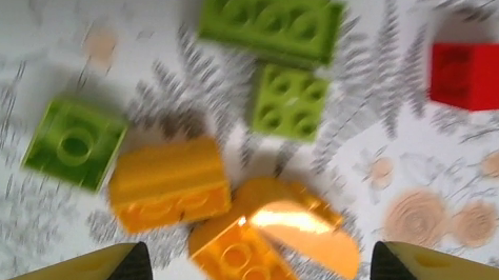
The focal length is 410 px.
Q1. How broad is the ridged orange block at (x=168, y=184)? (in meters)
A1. 0.047 meters

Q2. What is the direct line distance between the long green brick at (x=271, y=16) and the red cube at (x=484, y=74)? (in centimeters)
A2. 10.2 centimeters

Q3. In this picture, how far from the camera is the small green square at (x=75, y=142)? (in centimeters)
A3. 16.6 centimeters

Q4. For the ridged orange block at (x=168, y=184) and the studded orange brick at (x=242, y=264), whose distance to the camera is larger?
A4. The studded orange brick

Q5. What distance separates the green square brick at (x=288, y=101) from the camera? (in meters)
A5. 0.183 meters

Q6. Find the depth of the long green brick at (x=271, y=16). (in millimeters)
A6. 184 millimeters

